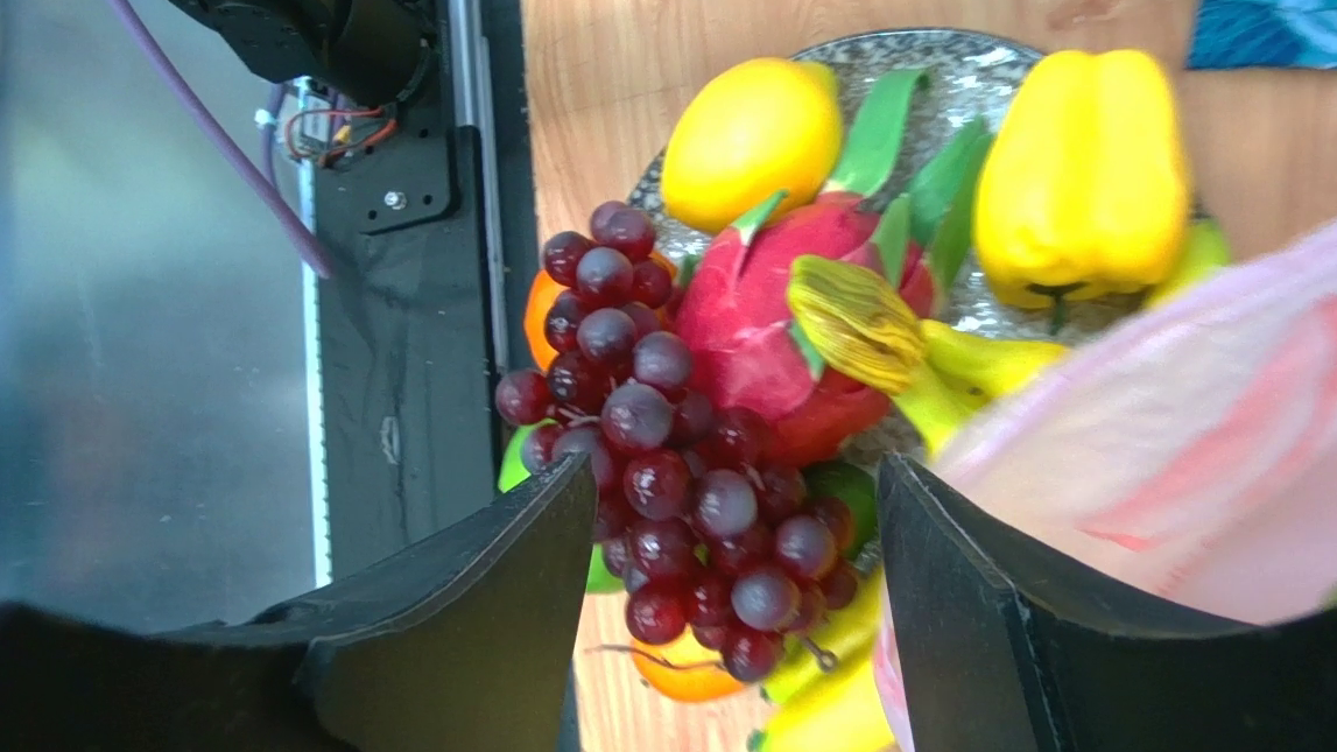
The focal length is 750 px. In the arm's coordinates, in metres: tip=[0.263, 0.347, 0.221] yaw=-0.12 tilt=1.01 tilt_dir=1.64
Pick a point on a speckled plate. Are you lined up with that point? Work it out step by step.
Speckled plate: pixel (903, 47)
Going straight down, the gripper lands at: (865, 468)
Error right in the image ~ 0.025 m
Error up in the image ~ 0.185 m
Image right, in the arm's axes = (cos(yaw), sin(yaw)) = (cos(-0.12), sin(-0.12)) = (0.993, -0.120)
Image up, in the arm's axes = (-sin(yaw), cos(yaw)) = (0.120, 0.993)
Move = error right * image right + error up * image up = 0.025 * (0.993, -0.120) + 0.185 * (0.120, 0.993) = (0.047, 0.181) m
Target = tip + move = (0.263, 0.347) + (0.047, 0.181) = (0.310, 0.528) m
Length of the move = sqrt(0.047**2 + 0.181**2) = 0.187 m
Lined up (within 0.02 m)? 0.187 >= 0.02, so no
